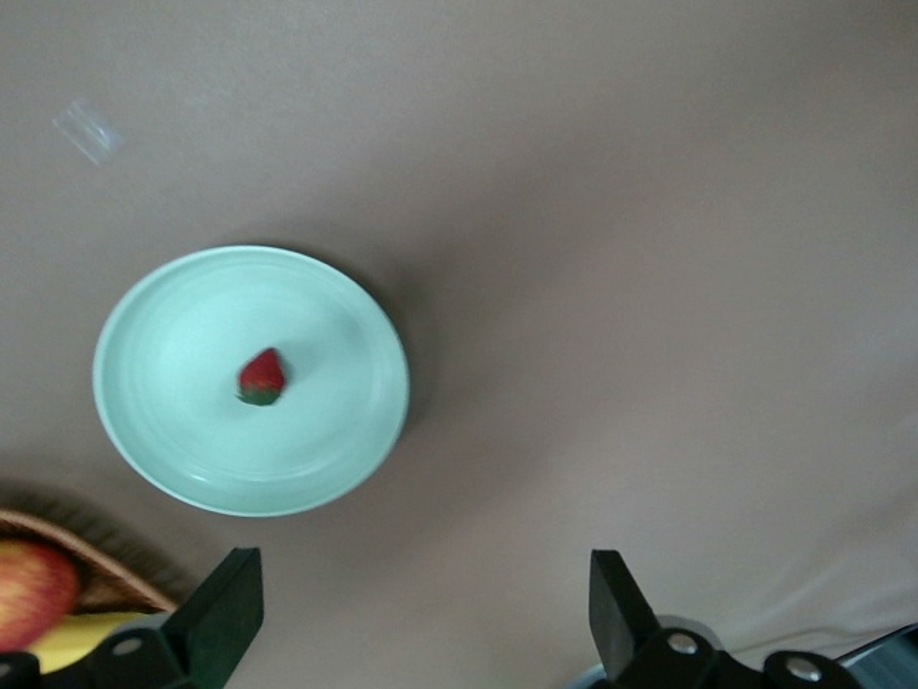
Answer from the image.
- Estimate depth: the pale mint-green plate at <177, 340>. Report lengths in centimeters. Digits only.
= 37
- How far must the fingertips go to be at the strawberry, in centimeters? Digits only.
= 24
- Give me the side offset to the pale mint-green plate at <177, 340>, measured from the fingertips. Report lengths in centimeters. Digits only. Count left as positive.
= 18
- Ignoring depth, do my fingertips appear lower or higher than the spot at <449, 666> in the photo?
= higher
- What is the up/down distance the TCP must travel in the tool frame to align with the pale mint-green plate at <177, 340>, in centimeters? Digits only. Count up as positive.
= 5
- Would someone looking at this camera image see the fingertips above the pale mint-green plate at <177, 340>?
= no
